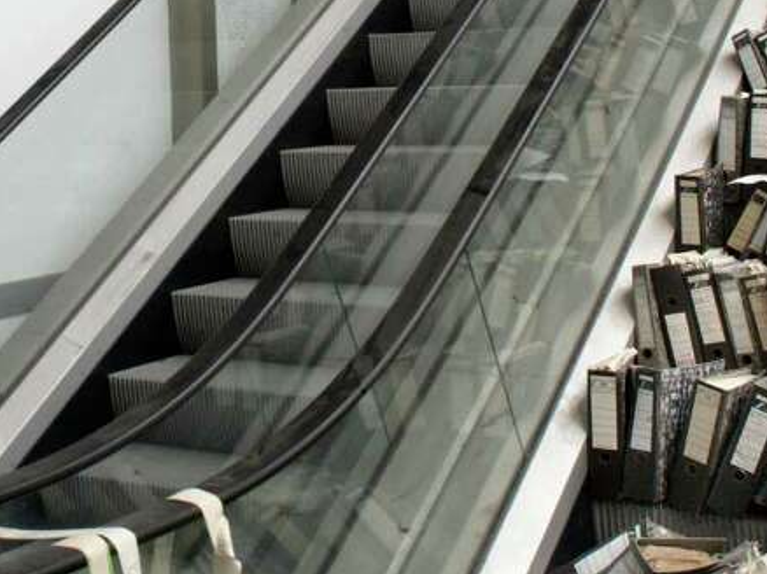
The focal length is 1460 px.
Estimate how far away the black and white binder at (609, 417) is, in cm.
316.6
